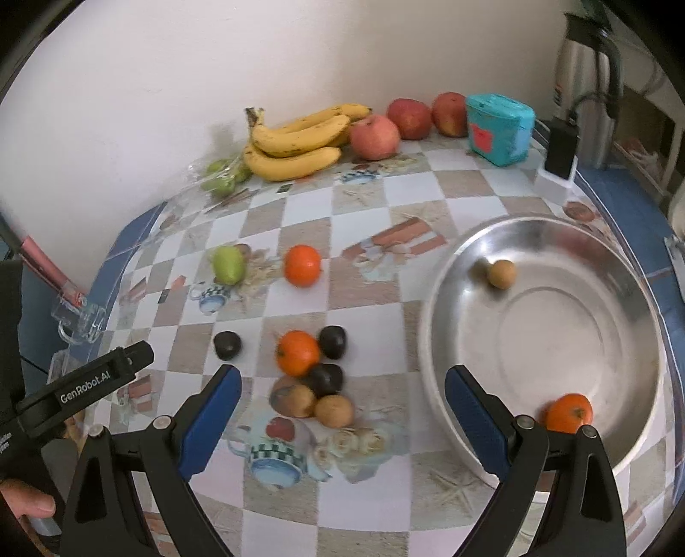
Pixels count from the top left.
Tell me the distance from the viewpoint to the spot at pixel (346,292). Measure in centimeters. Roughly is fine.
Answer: approximately 24 centimeters
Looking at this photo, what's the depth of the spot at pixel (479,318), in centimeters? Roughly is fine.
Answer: approximately 19 centimeters
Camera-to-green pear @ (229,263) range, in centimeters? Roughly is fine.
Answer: approximately 27 centimeters
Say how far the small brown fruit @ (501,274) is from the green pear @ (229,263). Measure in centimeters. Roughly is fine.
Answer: approximately 27 centimeters
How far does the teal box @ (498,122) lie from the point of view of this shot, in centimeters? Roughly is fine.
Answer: approximately 23 centimeters
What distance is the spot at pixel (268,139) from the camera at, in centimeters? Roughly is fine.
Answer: approximately 34 centimeters
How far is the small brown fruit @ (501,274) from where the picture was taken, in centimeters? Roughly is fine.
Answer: approximately 18 centimeters
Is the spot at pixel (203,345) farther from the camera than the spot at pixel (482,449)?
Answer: yep
